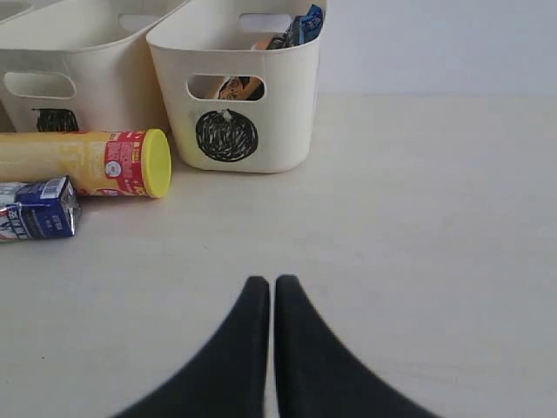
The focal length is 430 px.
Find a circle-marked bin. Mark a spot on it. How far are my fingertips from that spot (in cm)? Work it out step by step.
Where the fingertips would meet: pixel (274, 304), depth ≈ 12.0 cm
Circle-marked bin: pixel (202, 43), depth ≈ 58.8 cm
Ahead = object depth − fingertip depth = 58.8 − 12.0 = 46.8 cm
Right of the fingertips ≈ -10.1 cm
Down from the fingertips ≈ -23.3 cm
Total distance = √(ahead² + right² + down²) = √(46.8² + (-10.1)² + (-23.3)²) = 53.2 cm
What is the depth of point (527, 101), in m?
0.620
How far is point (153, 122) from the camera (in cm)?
52.1
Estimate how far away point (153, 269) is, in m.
0.372
